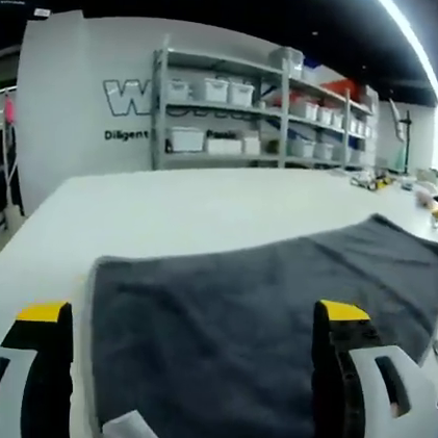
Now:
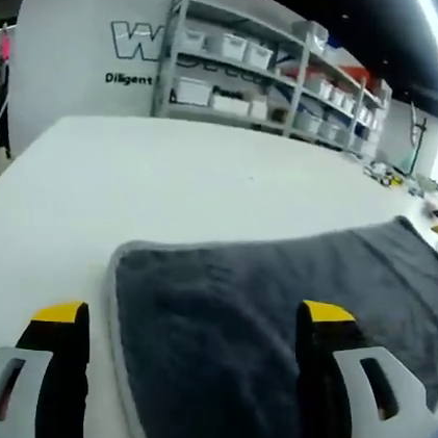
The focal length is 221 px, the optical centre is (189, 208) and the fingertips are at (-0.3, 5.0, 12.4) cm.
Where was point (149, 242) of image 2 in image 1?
[121, 257]
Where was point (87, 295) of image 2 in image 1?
[73, 301]
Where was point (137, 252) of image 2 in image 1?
[112, 264]
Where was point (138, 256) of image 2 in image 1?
[115, 268]
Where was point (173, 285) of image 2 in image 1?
[142, 291]
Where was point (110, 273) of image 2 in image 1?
[90, 283]
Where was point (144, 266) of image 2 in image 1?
[118, 274]
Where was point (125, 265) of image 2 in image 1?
[105, 274]
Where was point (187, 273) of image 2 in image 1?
[154, 279]
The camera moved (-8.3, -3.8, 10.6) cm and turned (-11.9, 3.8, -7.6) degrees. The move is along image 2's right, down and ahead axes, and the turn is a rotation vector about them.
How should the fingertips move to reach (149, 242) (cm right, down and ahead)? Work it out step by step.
Match in image 1: (121, 257)
Lens distortion: too large to triangulate
Estimated depth ≈ 19.9 cm
Right of the camera ≈ -3.7 cm
Down from the camera ≈ 3.2 cm
Offset = (right, down, depth) - fingertips = (-3.7, 3.2, 19.9) - (-0.3, 5.0, 12.4) = (-3.4, -1.8, 7.5) cm
Would closing now pinch that exact spot? no
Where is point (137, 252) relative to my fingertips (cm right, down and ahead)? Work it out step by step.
Match in image 1: (112, 264)
Lens distortion: small
Corrected for the turn = (112, 264) rotated by (11.9, -3.8, 7.6) degrees = (94, 206)
Shift in y = 206 - 252 = -46 px
Pixels from centre = 206 - 208 = -2 px
Depth = (focal length · move down - pixels from centre · move ahead) / shift = (221 · (-3.8) - (-2) · 10.6) / (-46) = (-839.8 - (-21.2)) / (-46) = -818.6 / (-46) = 17.8 cm
Right of the camera ≈ -4.3 cm
Down from the camera ≈ 3.7 cm
Offset = (right, down, depth) - fingertips = (-4.3, 3.7, 17.8) - (-0.3, 5.0, 12.4) = (-4.0, -1.3, 5.4) cm
Would closing now pinch that exact spot? no
